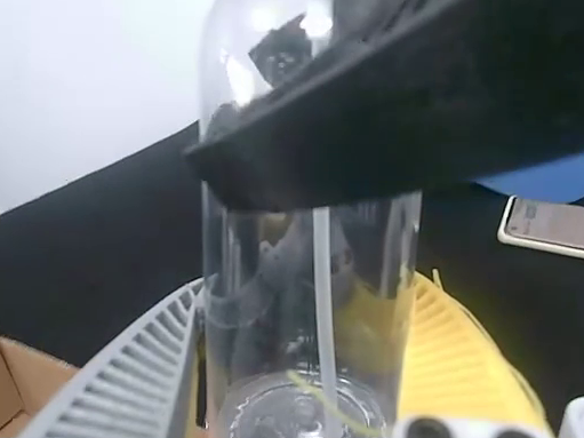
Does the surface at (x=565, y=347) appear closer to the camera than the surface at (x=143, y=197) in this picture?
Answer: yes
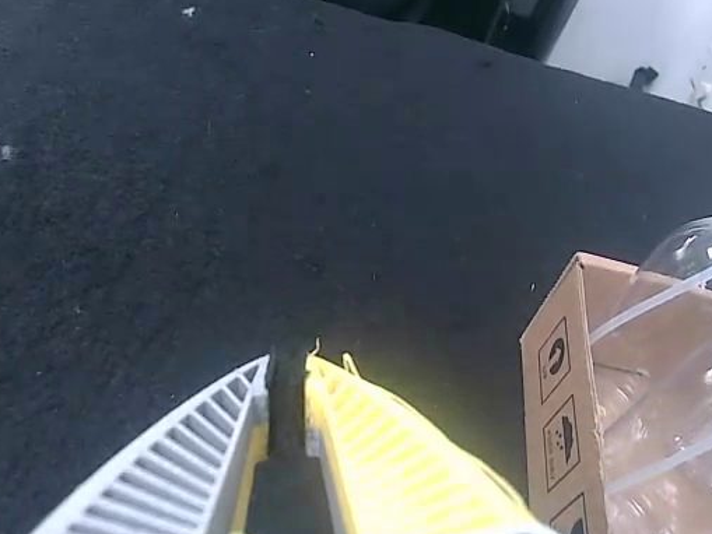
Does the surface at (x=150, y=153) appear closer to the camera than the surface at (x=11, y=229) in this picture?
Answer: no
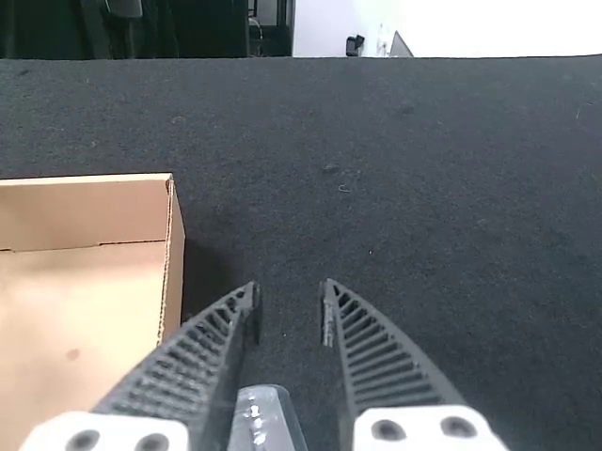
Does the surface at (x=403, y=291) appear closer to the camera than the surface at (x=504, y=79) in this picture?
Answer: yes
